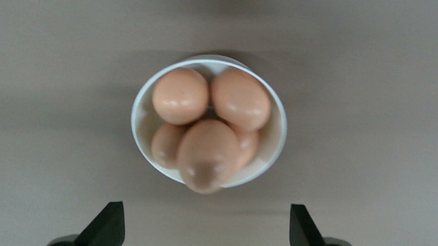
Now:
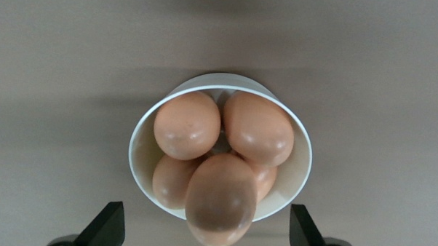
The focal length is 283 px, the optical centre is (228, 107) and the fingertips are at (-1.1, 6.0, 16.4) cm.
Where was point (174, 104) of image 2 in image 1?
[171, 76]
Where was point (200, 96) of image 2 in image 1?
[192, 72]
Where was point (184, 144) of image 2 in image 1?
[177, 109]
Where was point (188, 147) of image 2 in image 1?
[180, 112]
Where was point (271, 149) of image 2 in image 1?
[250, 115]
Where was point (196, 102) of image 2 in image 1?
[189, 76]
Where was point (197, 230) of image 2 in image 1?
[187, 180]
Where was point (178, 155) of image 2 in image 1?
[173, 120]
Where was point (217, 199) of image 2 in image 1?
[203, 153]
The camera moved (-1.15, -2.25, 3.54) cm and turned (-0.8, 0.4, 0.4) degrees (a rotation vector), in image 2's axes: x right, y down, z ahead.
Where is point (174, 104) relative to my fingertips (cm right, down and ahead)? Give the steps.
Same point in image 1: (171, 76)
Lens distortion: small
Without the rotation = (171, 76) rotated by (0.8, -0.4, -0.4) degrees = (169, 72)
Parallax in y = 72 - 104 = -32 px
Pixels from centre = 72 - 107 = -35 px
Depth = (focal length · move down - pixels from centre · move ahead) / parallax = (283 · (-2.25) - (-35) · 3.54) / (-32) = (-636.75 - (-123.9)) / (-32) = -512.85 / (-32) = 16.0 cm
Right of the camera = (x - centre x) · depth / focal length = (174 - 228) · 16.0 / 283 = -3.1 cm
Down from the camera = (y - centre y) · depth / focal length = (104 - 107) · 16.0 / 283 = -0.2 cm
Offset = (right, down, depth) - fingertips = (-3.1, -0.2, 16.0) - (-1.1, 6.0, 16.4) = (-2.0, -6.2, -0.4) cm
Between the fingers? no
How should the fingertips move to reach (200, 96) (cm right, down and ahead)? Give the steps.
Same point in image 1: (192, 72)
Lens distortion: small
Without the rotation = (192, 72) rotated by (0.8, -0.4, -0.4) degrees = (190, 68)
Parallax in y = 68 - 96 = -28 px
Pixels from centre = 68 - 107 = -39 px
Depth = (focal length · move down - pixels from centre · move ahead) / parallax = (283 · (-2.25) - (-39) · 3.54) / (-28) = (-636.75 - (-138.06)) / (-28) = -498.69 / (-28) = 17.8 cm
Right of the camera = (x - centre x) · depth / focal length = (200 - 228) · 17.8 / 283 = -1.8 cm
Down from the camera = (y - centre y) · depth / focal length = (96 - 107) · 17.8 / 283 = -0.7 cm
Offset = (right, down, depth) - fingertips = (-1.8, -0.7, 17.8) - (-1.1, 6.0, 16.4) = (-0.7, -6.7, 1.4) cm
Between the fingers? no
